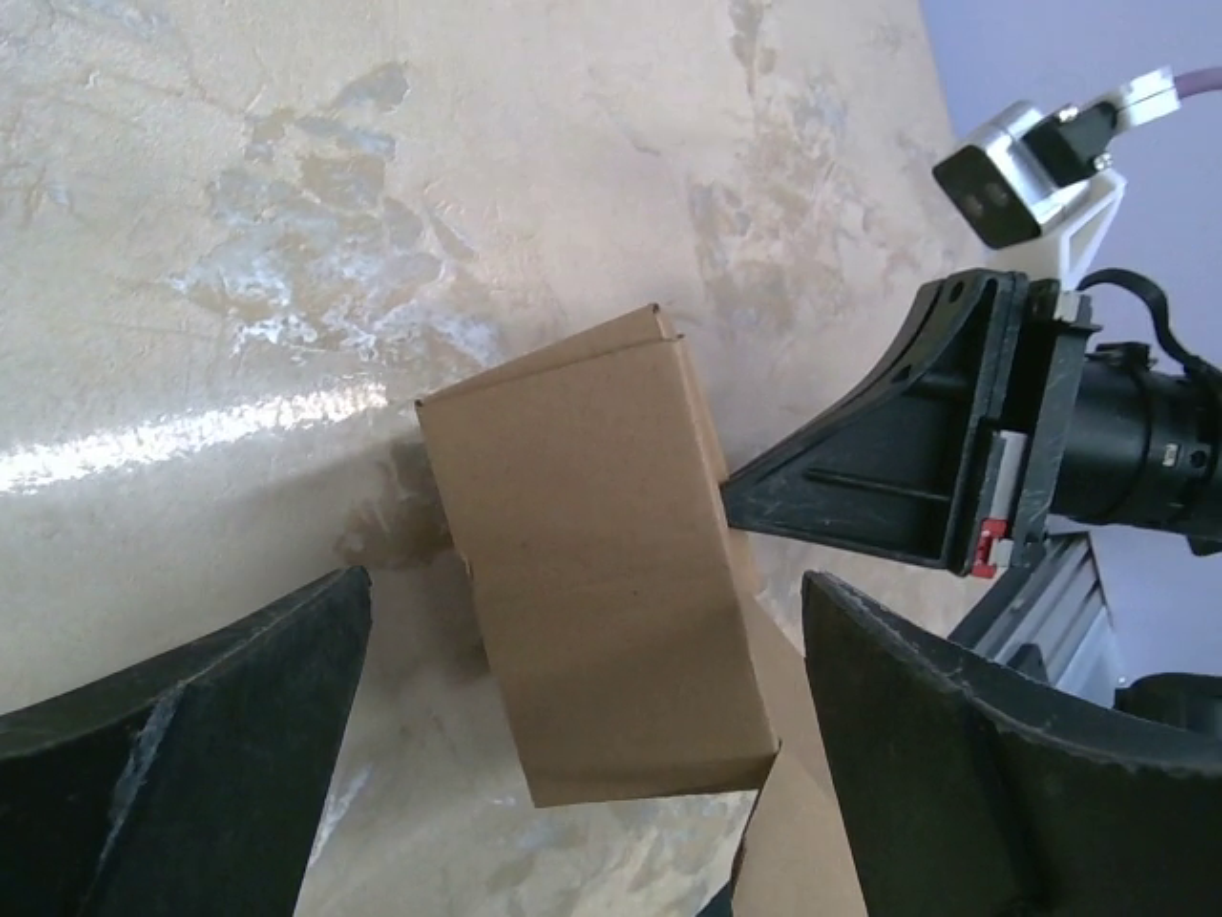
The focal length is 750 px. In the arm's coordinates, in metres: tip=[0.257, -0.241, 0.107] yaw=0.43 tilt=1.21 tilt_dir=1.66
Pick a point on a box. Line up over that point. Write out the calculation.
Box: pixel (646, 677)
Spot straight below the gripper: (487, 596)
Error right in the image ≈ 0.030 m
Error up in the image ≈ -0.018 m
Image right, in the arm's axes = (cos(yaw), sin(yaw)) = (cos(0.43), sin(0.43)) = (0.909, 0.417)
Image up, in the arm's axes = (-sin(yaw), cos(yaw)) = (-0.417, 0.909)
Move = error right × image right + error up × image up = 0.030 × (0.909, 0.417) + (-0.018) × (-0.417, 0.909) = (0.035, -0.004) m
New position = tip + move = (0.257, -0.241) + (0.035, -0.004) = (0.292, -0.245) m
Length of the move = √(0.035² + (-0.004)²) = 0.035 m
Lined up before the move (within 0.02 m)? 0.035 ≥ 0.02, so no
